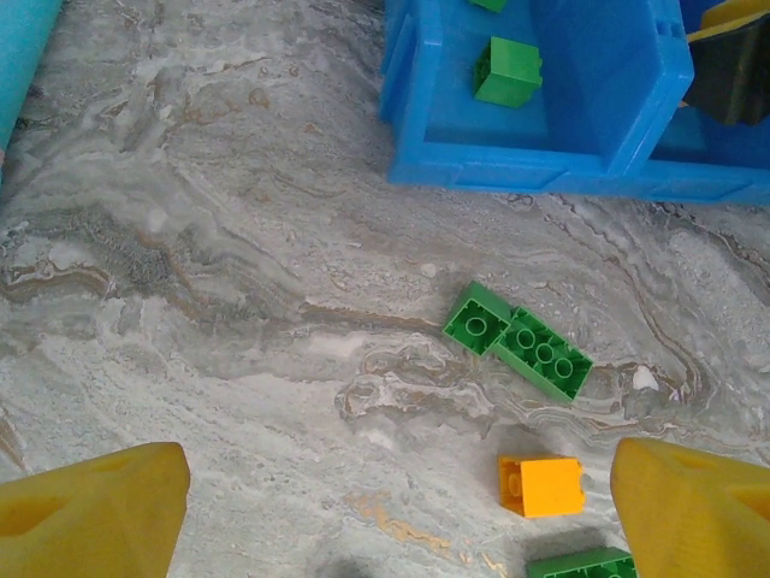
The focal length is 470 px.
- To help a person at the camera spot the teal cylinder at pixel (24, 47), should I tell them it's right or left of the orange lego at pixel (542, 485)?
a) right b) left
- b) left
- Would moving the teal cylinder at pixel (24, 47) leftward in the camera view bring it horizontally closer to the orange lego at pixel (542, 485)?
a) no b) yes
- a) no
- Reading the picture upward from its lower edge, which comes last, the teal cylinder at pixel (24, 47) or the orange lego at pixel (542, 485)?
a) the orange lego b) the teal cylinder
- b) the teal cylinder
